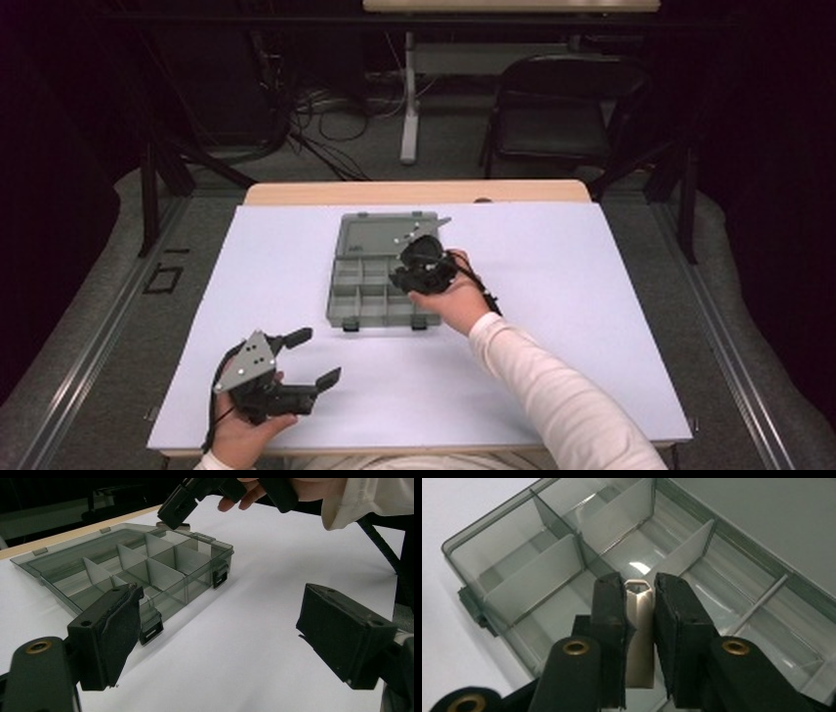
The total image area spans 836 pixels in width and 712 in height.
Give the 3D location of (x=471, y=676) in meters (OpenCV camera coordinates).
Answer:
(-0.095, 0.049, 0.183)

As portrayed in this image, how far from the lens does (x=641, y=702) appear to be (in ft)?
0.578

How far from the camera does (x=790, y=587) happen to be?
0.560ft

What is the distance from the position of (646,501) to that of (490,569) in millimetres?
118

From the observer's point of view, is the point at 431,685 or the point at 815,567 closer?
the point at 431,685

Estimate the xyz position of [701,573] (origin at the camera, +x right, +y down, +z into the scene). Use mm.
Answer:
(48, -14, 207)

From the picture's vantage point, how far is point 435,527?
22.8 centimetres

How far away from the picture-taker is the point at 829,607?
0.534ft

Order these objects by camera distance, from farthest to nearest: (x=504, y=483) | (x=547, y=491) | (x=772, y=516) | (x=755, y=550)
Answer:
(x=504, y=483) > (x=772, y=516) > (x=547, y=491) > (x=755, y=550)

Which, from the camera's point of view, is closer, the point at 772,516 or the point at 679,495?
the point at 679,495

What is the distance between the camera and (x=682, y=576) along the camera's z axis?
206 millimetres

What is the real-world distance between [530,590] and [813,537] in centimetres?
18.9

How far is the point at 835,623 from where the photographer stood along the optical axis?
16.6cm

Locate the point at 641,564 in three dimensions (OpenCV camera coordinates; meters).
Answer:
(0.008, -0.021, 0.213)

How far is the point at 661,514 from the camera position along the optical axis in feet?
0.748

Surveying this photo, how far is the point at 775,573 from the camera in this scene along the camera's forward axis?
17.5 cm

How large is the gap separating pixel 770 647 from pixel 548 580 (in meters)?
0.138

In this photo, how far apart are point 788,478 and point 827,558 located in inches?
2.80

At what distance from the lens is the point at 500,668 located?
0.605 feet

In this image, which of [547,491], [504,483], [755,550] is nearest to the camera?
[755,550]

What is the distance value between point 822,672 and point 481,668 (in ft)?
0.638

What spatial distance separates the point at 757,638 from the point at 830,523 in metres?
0.102

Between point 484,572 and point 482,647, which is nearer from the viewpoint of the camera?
point 482,647
